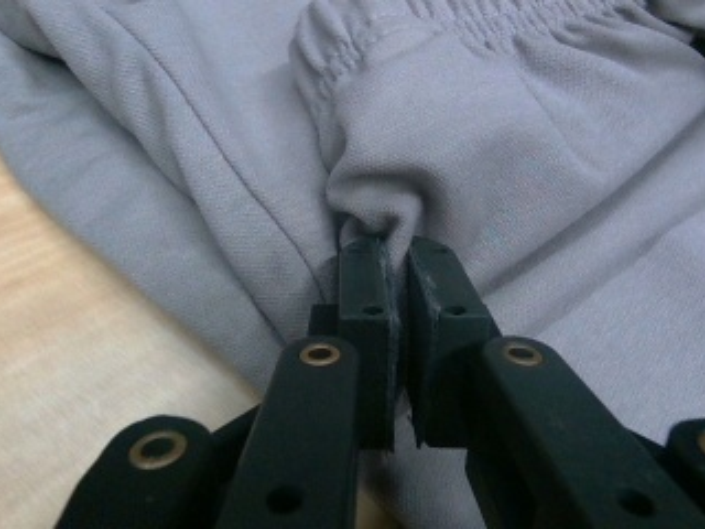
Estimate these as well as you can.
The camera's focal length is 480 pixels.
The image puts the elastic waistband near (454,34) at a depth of 4.6 in.
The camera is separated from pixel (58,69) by 5.2 in.
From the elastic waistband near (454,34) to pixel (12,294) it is 4.9 in.
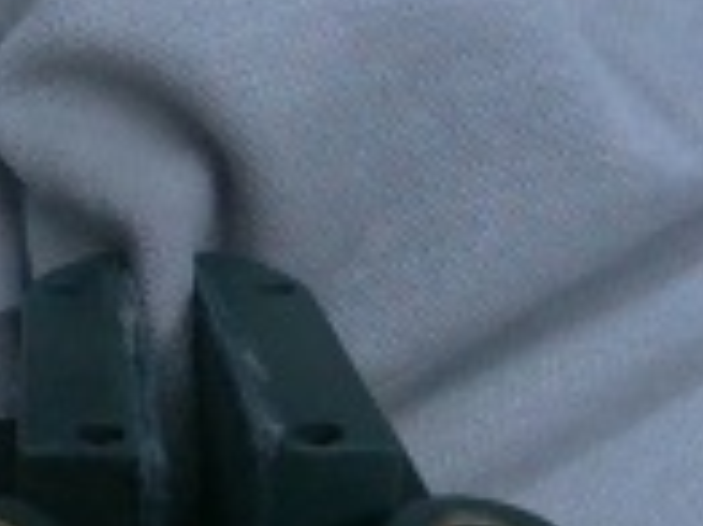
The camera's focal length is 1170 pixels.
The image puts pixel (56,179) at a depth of 3.7 in.
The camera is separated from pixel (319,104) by 3.9 in.
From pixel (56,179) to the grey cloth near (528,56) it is 1.7 in.
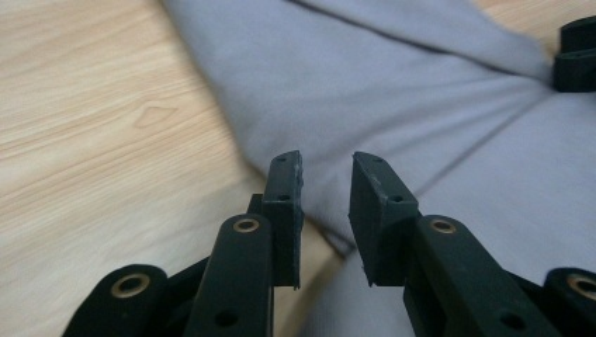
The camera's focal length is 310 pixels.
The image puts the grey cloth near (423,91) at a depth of 7.1 in.
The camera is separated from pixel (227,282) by 2.2 in.
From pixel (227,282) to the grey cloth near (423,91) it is 6.6 in.
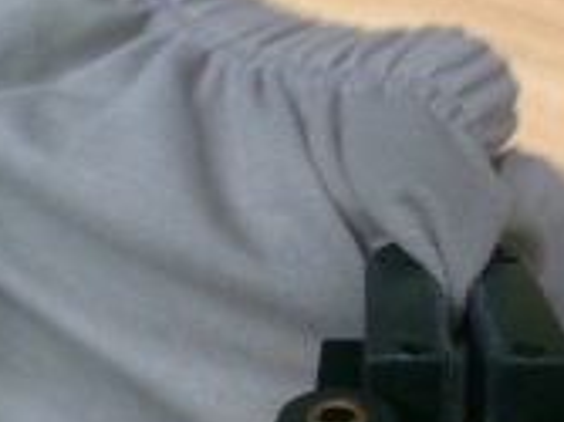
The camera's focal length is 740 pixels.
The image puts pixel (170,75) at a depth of 5.2 in.
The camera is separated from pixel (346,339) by 3.5 in.
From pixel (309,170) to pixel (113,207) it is 1.2 in.
